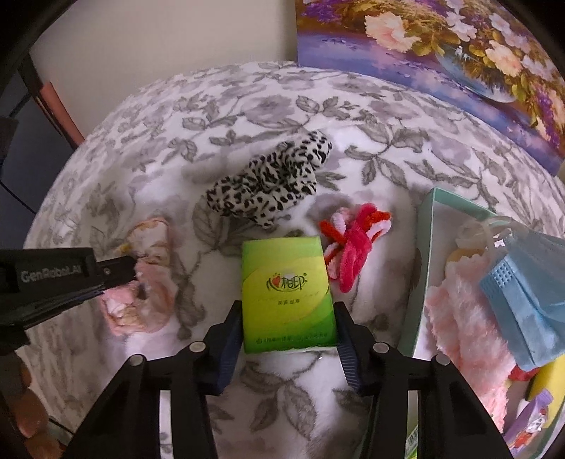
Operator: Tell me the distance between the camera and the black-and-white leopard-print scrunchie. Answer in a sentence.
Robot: Measured from the camera, the black-and-white leopard-print scrunchie is 14.4 cm away.
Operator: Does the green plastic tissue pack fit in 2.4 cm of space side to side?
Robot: No
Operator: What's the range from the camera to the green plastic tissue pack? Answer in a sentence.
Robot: The green plastic tissue pack is at a depth of 10.9 cm.
